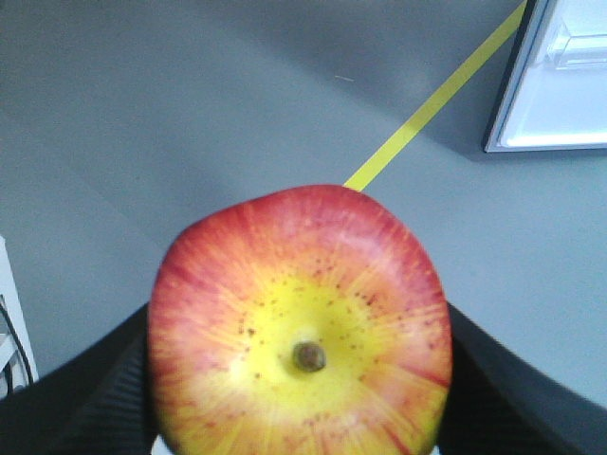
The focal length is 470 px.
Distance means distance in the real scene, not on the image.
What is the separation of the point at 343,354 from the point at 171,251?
0.044 meters

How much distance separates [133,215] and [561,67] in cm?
117.4

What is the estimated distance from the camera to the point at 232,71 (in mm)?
1699

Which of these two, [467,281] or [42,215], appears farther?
[42,215]

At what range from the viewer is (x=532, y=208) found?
125.0 cm

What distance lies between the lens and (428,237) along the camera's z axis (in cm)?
124.5

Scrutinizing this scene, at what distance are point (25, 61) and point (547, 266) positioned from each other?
201.7cm

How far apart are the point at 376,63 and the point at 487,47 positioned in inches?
14.68

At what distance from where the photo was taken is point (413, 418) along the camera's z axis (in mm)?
93

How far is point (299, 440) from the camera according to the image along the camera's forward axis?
89mm

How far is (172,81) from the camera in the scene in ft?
5.610

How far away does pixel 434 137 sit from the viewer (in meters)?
1.416

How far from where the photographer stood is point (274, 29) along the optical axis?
5.914ft

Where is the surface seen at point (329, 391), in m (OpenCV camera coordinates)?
(0.005, 0.037, 0.094)

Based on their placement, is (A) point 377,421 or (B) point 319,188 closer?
(A) point 377,421

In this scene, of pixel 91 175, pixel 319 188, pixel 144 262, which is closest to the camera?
pixel 319 188

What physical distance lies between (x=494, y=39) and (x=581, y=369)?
110.0 cm

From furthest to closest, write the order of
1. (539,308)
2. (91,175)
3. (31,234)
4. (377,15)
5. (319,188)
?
(377,15) > (91,175) > (31,234) > (539,308) > (319,188)

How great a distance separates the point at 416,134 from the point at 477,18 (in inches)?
22.90

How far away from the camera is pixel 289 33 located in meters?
1.777

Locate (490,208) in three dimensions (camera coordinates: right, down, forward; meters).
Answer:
(0.506, -0.007, 1.266)

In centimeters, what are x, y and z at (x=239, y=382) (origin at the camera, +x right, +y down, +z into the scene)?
(-1.3, 3.4, 9.3)

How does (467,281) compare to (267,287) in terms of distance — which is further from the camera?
(467,281)
